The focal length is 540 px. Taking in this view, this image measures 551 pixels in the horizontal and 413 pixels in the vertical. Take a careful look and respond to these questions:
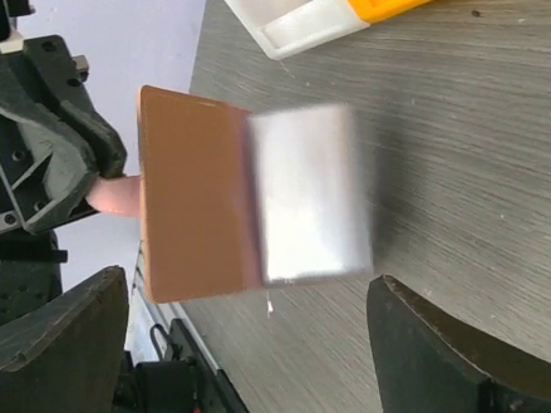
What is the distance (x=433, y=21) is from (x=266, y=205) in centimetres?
14.7

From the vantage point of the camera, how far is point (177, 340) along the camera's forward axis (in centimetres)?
62.7

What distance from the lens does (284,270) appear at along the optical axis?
294 mm

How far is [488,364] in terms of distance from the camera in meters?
0.082

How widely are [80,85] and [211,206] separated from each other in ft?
0.308

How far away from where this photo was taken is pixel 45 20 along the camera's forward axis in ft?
2.163

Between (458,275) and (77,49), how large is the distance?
1.897 feet

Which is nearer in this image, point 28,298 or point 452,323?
point 452,323

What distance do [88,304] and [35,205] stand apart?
0.184 meters

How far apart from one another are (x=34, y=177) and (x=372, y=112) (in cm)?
21.4

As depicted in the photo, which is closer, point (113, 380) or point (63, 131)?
point (113, 380)

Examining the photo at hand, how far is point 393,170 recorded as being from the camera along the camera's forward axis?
0.341 meters

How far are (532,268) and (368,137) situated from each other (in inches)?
5.79

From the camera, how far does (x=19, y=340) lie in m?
0.090

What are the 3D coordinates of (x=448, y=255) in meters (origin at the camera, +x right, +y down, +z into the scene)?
(0.093, 0.027, 0.295)

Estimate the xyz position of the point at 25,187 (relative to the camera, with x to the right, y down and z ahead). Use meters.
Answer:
(-0.129, -0.010, 0.275)

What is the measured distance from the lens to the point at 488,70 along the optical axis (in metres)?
0.284

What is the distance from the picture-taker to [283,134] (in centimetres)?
29.5

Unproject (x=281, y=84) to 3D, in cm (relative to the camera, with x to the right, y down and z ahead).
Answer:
(0.5, -10.6, 47.8)

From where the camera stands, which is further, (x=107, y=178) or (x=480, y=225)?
(x=480, y=225)

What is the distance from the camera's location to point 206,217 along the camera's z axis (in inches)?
10.91

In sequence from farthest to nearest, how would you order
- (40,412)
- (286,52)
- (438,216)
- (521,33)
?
(286,52) > (438,216) > (521,33) > (40,412)

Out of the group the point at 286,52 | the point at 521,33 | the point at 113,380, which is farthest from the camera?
the point at 286,52
